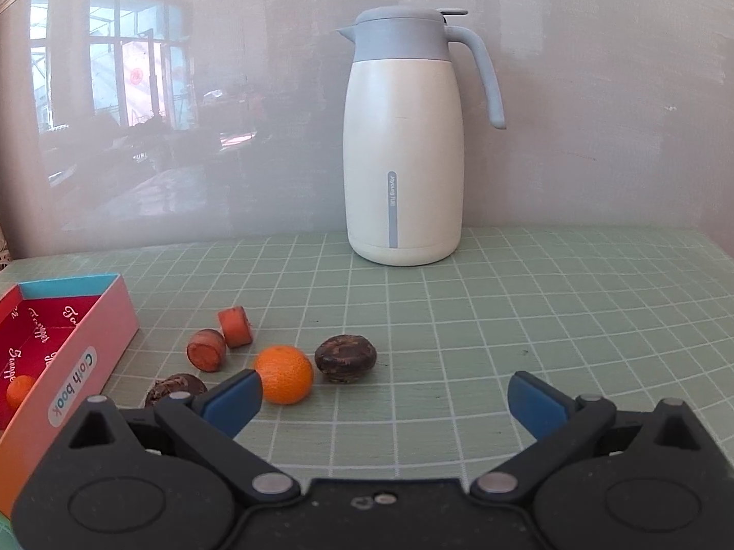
How far should the jaws open to grab the dark brown fruit at <345, 357>?
0.037 meters

If I drew a straight line from the dark brown fruit at <345, 357> to the jug at <402, 110>, how long would it be?
0.230 meters

